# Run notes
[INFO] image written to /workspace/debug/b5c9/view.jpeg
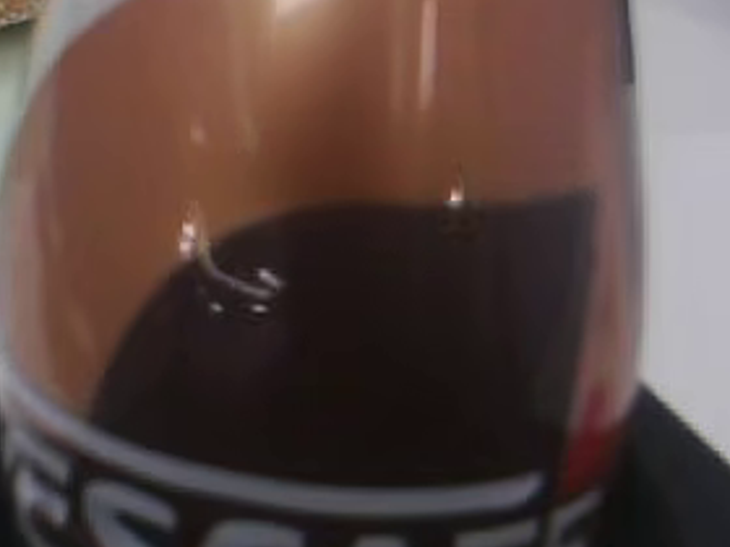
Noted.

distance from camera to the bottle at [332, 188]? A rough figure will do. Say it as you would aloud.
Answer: Seventy-eight millimetres
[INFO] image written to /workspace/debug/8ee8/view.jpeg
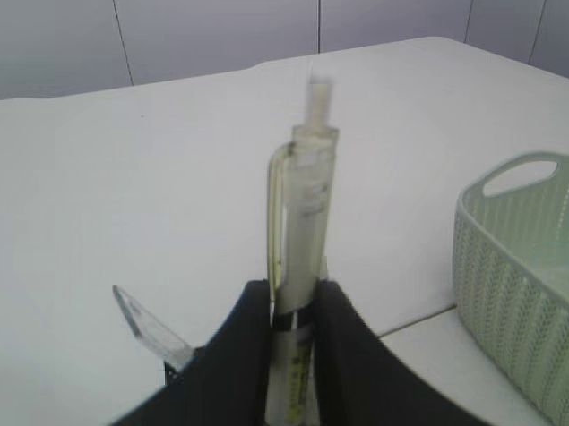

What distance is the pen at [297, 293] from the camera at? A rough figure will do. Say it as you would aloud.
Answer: One hundred seven millimetres
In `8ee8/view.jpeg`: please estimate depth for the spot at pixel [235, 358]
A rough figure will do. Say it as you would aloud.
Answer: Eighty-two millimetres
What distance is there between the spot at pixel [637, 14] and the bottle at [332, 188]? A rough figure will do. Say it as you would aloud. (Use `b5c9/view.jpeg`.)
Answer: Two hundred sixteen millimetres
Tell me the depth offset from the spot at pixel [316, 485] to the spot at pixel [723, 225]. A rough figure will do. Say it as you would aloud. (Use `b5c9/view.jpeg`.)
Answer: One hundred fifty-one millimetres
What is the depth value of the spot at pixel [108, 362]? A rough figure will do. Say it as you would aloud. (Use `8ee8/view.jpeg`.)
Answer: Two hundred eighty-eight millimetres
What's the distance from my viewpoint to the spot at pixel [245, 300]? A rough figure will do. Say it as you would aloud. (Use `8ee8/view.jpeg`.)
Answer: One hundred six millimetres
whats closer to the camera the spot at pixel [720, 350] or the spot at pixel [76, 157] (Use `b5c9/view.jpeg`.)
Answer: The spot at pixel [76, 157]
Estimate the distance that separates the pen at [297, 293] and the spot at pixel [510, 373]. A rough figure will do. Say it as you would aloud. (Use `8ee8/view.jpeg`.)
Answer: Two hundred fourteen millimetres
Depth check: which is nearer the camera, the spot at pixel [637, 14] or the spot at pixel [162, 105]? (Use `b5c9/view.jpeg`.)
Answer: The spot at pixel [162, 105]
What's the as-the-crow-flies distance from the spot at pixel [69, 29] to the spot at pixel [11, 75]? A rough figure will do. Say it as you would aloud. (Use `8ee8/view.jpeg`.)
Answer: One hundred twenty-five millimetres
